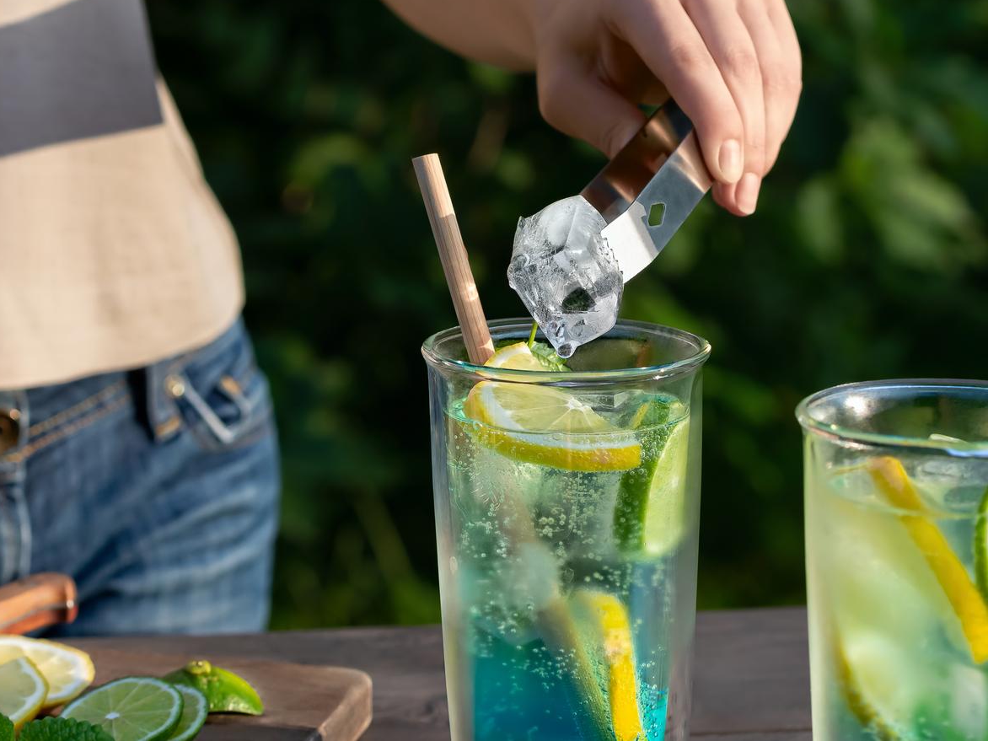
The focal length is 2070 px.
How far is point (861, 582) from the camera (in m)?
0.537
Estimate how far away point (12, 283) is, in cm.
79.0
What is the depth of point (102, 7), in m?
0.810
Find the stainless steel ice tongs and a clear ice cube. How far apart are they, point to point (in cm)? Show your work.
Stainless steel ice tongs: at (650, 188), depth ≈ 59.9 cm
Clear ice cube: at (566, 273), depth ≈ 57.5 cm
Difference in the image plane ≈ 3.7 cm
Depth difference = 59.9 − 57.5 = 2.4 cm
Straight-line distance = √(difference in the image plane² + depth difference²) = √(3.7² + 2.4²) = 4.4 cm
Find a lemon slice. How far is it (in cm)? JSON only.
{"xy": [545, 421], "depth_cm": 55.8}
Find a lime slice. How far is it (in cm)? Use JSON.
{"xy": [655, 481], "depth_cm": 57.0}
